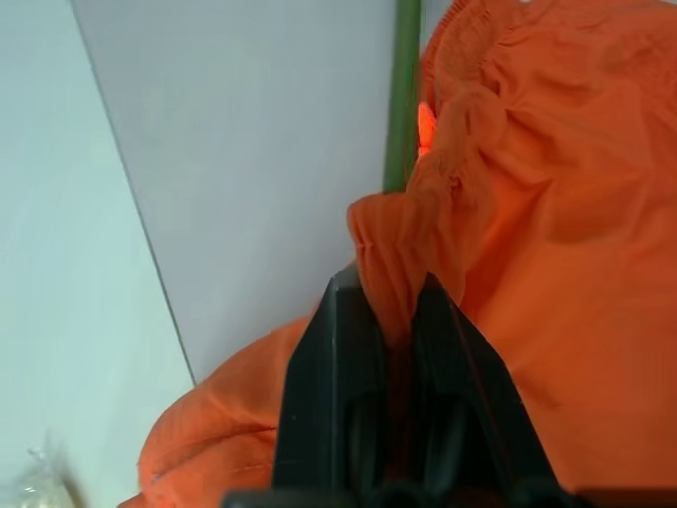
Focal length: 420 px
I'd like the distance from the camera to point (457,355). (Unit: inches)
approximately 2.5 inches
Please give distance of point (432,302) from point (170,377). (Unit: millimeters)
approximately 282 millimeters
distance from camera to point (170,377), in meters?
approximately 0.302 meters
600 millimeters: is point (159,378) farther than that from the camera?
no
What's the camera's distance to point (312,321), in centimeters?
approximately 6.8 centimeters
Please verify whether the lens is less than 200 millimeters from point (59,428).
no
